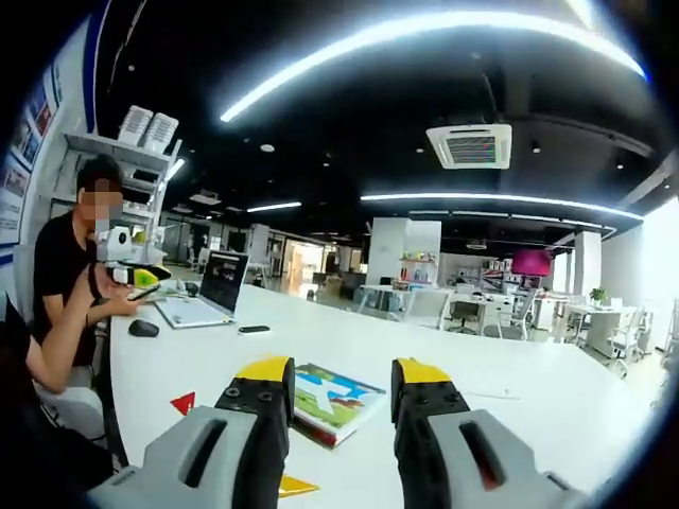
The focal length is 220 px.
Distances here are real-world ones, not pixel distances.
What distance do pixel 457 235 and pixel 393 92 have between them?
4.281m

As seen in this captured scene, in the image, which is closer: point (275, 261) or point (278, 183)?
point (278, 183)

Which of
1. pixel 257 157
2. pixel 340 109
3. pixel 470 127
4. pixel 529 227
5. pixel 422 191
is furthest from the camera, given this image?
pixel 529 227

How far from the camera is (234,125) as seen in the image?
251.6 cm

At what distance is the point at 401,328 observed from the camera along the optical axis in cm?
102.2

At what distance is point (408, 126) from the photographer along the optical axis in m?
2.204

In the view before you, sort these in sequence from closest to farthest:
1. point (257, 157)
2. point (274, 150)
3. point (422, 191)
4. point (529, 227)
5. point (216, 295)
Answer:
1. point (216, 295)
2. point (274, 150)
3. point (257, 157)
4. point (422, 191)
5. point (529, 227)

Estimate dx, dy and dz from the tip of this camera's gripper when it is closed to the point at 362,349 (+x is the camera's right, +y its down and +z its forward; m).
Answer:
(0.055, 0.253, 0.565)

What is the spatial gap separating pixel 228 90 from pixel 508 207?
5234mm

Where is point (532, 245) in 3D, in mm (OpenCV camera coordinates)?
(4865, -266, 4227)

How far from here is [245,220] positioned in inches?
200.56

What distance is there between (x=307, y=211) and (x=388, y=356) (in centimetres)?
479.5

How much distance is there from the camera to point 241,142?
2.939m

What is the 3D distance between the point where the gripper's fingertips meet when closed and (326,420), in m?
0.245

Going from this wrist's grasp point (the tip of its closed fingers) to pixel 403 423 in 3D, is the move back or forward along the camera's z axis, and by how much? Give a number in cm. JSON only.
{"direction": "back", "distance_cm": 6.1}

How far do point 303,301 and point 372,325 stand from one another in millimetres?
582

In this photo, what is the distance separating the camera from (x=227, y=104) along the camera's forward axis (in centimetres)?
204.4

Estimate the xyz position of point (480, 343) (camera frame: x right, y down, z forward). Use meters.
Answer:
(0.591, 0.375, 0.779)

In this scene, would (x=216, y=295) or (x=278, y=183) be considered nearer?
(x=216, y=295)

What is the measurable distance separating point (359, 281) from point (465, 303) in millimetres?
2585

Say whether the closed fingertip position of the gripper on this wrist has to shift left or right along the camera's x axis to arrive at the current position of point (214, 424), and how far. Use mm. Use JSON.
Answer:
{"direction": "left", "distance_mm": 55}

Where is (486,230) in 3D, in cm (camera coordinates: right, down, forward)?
(365.8, -64.1, 483.2)

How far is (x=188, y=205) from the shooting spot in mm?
4862

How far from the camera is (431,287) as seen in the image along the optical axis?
3.737 metres

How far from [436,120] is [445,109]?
0.204 m

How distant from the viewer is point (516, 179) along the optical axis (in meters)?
2.501

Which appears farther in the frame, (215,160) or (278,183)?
(278,183)
